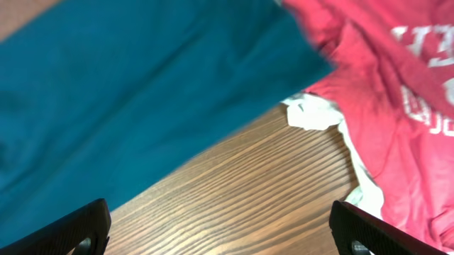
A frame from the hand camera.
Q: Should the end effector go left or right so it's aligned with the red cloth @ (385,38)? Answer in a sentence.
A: Relative to my fingers, the red cloth @ (385,38) is on my right.
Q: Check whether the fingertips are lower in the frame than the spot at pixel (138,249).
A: No.
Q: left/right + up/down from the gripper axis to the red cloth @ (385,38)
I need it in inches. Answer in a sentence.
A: In the gripper's frame, pointing the fingers straight at the red cloth @ (385,38) calls for a shift of 7.1 in right and 2.2 in up.
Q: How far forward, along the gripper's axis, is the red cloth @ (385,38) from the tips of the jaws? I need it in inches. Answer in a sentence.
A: Depth-wise, along the approach, the red cloth @ (385,38) lies in front of the fingers by 8.2 in.
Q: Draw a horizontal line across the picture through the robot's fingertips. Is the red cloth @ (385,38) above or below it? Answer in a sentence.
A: In the picture, the red cloth @ (385,38) is above the robot's fingertips.
